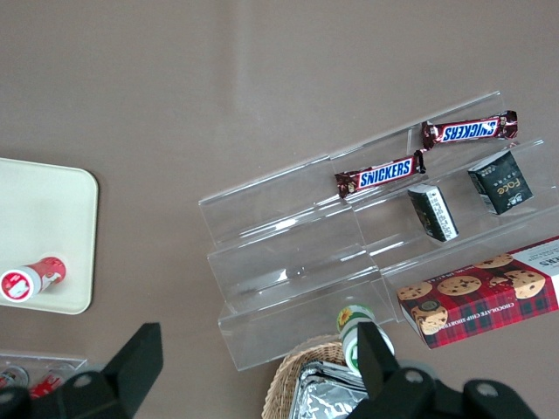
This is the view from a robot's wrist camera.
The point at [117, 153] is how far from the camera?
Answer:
57.8 cm.
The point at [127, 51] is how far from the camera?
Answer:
55.7 cm.
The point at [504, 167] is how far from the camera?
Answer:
46.4 cm.
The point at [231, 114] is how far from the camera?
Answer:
56.8 cm.
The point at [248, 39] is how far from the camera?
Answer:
55.3 cm.
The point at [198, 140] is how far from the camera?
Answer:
57.2 cm.
